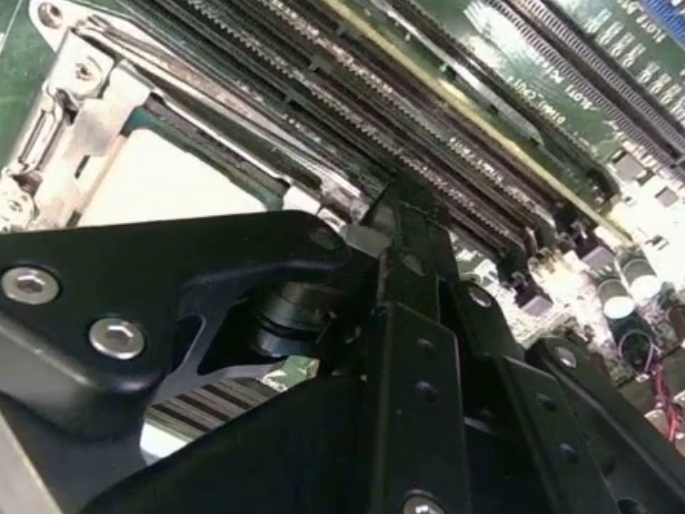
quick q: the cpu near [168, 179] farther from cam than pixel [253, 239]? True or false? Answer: true
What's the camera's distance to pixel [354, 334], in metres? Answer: about 0.114 m
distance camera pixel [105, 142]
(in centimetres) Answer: about 15.3 cm
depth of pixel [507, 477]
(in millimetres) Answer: about 85 mm
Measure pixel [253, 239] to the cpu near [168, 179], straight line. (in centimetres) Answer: about 6.1 cm
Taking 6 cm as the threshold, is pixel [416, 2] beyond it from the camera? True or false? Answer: true
